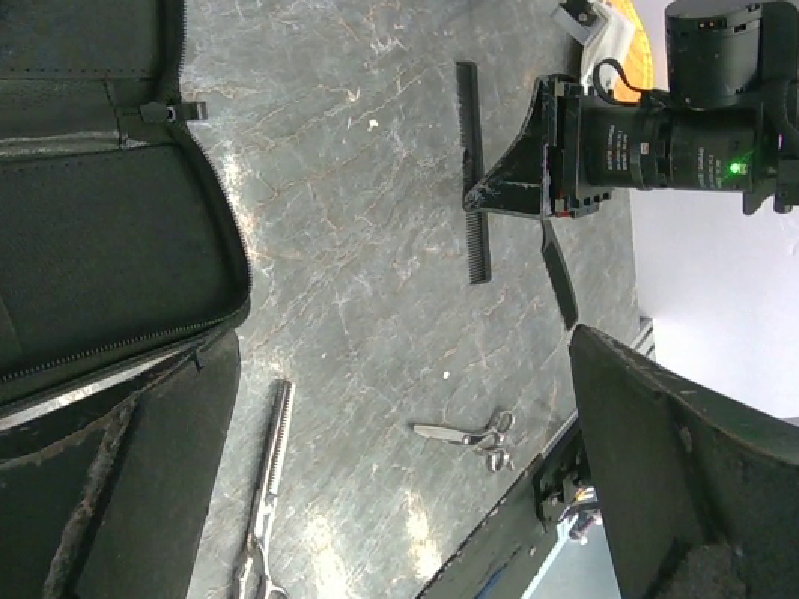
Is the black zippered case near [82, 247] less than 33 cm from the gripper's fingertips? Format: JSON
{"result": true}

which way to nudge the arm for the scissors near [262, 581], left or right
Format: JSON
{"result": "left"}

